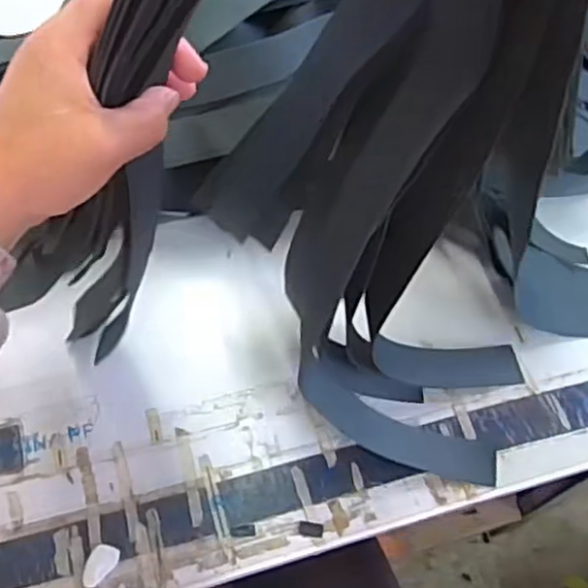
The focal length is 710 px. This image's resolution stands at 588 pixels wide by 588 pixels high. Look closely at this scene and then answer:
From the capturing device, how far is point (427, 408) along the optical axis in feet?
2.068

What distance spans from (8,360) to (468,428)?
0.406 meters

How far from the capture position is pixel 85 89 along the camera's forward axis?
30.9 centimetres

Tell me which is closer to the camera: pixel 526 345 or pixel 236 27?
pixel 236 27

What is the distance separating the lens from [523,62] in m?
0.283

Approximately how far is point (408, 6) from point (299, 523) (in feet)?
1.346

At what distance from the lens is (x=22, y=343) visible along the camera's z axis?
625mm

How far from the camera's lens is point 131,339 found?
637 millimetres

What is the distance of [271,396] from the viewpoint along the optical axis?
0.627 m

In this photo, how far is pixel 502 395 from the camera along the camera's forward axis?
0.639 metres

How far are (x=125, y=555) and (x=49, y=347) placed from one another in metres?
0.194

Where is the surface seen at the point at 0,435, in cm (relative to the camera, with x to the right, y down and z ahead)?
(-24.9, 12.0, 59.6)

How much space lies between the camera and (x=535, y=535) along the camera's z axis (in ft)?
4.117

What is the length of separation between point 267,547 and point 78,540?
0.491 feet

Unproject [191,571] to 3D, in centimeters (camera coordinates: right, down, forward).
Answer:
(-8.0, 21.7, 55.6)

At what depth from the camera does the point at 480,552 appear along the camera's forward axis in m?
1.257

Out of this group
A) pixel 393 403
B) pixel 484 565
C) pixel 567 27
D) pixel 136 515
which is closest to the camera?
pixel 567 27

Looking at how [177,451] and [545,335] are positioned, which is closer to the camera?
[177,451]

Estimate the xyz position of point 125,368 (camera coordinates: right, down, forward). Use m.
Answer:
(-0.149, 0.066, 0.628)

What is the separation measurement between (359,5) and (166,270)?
15.28 inches

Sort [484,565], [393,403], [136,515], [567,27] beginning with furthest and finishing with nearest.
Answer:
[484,565]
[393,403]
[136,515]
[567,27]

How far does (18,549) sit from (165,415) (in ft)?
0.506
